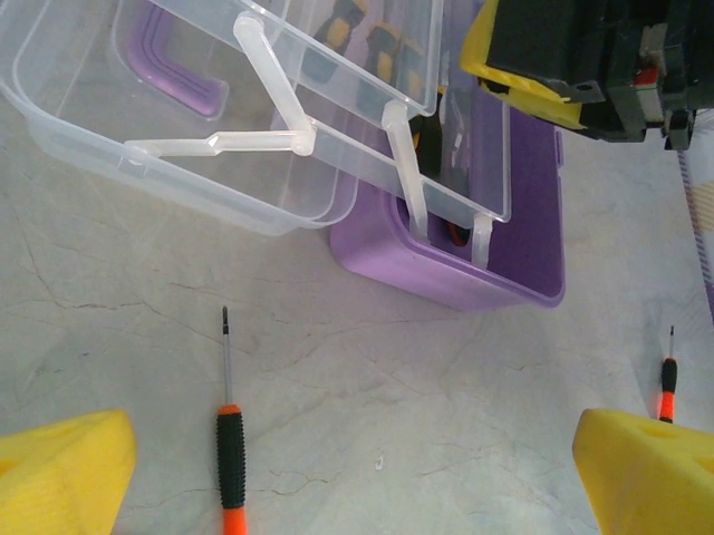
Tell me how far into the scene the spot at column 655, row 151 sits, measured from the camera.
Roughly 26.1 inches.
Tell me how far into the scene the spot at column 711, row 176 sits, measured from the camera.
Roughly 29.0 inches.
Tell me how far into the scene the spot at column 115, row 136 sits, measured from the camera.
Roughly 8.8 inches.
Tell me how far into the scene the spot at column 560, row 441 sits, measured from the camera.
Roughly 14.3 inches.
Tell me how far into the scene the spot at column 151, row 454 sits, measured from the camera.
Roughly 7.8 inches.
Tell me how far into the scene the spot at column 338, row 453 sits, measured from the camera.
Roughly 9.8 inches.
